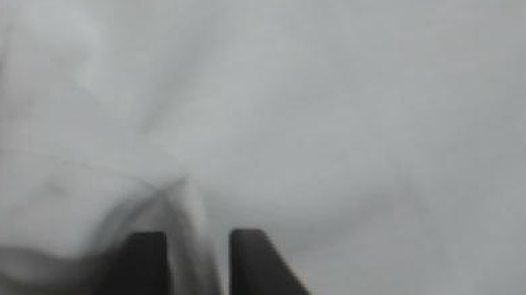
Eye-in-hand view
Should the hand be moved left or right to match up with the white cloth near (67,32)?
Left.
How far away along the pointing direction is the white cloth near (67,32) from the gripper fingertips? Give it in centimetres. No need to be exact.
2 centimetres.
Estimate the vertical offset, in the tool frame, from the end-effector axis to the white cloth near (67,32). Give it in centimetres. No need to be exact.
Up by 4 centimetres.
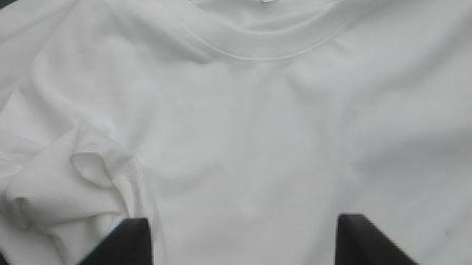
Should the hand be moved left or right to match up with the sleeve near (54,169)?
Left.
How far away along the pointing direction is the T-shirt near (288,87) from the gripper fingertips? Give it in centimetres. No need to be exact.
26 centimetres.
